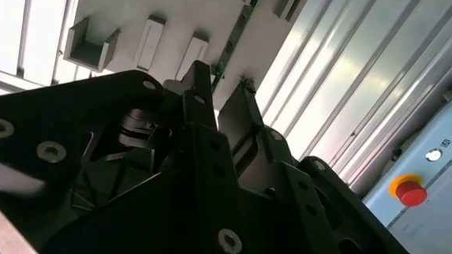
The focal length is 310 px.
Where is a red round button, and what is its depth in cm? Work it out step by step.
Position in the image: (410, 193)
Edges: (403, 181), (418, 204)
Span in the image = sqrt((418 - 403)^2 + (204 - 181)^2) = 27 px
True span: about 3.0 cm
Distance from the camera = focal length * true span / span in the image = 310 * 3.0 / 27 = 34.4 cm
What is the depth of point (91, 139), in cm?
9.2
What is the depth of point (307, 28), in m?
0.322
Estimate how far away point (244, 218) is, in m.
0.071
